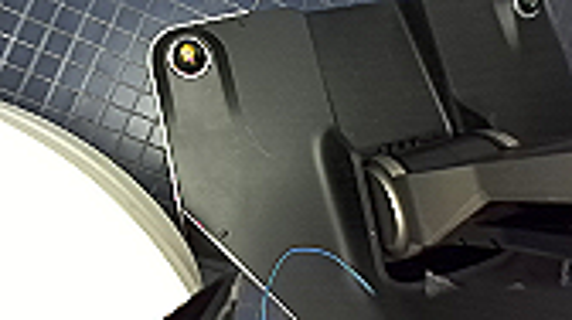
**Question:** Work out how far point [185, 86] is from the camera's viewpoint. [centimetres]
**Answer:** 40.7 centimeters.

**Question:** Work out how far point [280, 182] is from the camera's viewpoint. [centimetres]
**Answer:** 40.9 centimeters.

**Question:** Work out how far point [308, 171] is from the camera's viewpoint. [centimetres]
**Answer:** 41.7 centimeters.

**Question:** Work out how far point [165, 120] is from the camera's viewpoint. [centimetres]
**Answer:** 40.1 centimeters.

